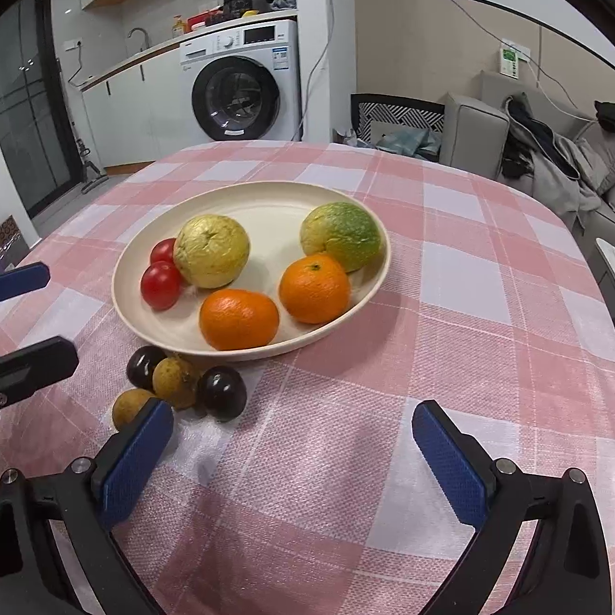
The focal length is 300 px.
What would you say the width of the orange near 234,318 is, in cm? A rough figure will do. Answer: Around 3 cm
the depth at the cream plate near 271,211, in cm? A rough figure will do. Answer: Around 26 cm
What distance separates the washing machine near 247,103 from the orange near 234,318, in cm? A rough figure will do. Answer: Around 161 cm
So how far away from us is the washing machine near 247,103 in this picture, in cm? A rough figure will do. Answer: Around 123 cm
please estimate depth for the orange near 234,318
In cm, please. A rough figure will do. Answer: Around 13 cm
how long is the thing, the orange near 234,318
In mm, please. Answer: Around 39 mm
